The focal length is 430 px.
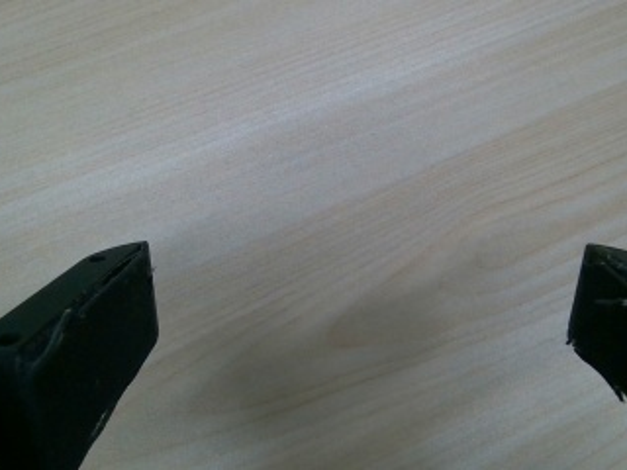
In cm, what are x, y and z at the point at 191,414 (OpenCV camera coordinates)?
(-3.4, 5.0, 12.0)

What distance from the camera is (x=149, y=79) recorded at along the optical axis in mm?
142

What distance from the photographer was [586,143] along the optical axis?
141 mm

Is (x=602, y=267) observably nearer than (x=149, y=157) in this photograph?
Yes

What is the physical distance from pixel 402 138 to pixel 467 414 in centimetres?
8.7

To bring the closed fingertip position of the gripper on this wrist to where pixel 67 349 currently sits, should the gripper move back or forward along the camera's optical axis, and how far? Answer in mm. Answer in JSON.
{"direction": "back", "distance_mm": 48}

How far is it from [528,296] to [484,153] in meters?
0.05

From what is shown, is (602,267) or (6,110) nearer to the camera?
(602,267)

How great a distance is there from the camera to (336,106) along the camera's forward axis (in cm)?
14.2

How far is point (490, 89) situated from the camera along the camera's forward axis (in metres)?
0.14

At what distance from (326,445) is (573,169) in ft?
0.39

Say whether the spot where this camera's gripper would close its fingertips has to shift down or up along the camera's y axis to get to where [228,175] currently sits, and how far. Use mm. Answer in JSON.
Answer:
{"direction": "up", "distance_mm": 26}

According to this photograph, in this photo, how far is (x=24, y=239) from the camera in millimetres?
129

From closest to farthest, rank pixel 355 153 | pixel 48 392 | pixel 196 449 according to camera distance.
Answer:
pixel 48 392, pixel 196 449, pixel 355 153

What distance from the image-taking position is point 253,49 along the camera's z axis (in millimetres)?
146

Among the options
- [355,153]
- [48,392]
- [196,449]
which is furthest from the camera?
[355,153]

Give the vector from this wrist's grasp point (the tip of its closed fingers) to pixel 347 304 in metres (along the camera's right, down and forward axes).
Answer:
(-0.002, 0.013, 0.014)

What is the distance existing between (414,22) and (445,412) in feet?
0.43

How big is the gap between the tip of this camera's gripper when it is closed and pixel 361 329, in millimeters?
24

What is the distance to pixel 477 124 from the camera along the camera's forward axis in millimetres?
142

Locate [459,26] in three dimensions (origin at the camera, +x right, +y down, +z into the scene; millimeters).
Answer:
(52, -75, 150)

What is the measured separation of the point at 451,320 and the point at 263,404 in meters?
0.06

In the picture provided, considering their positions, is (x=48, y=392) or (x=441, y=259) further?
(x=441, y=259)

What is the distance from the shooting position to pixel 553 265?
0.13 meters

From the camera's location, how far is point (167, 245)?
0.13m

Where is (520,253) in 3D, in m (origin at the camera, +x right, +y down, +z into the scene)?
(0.065, 0.006, 0.132)
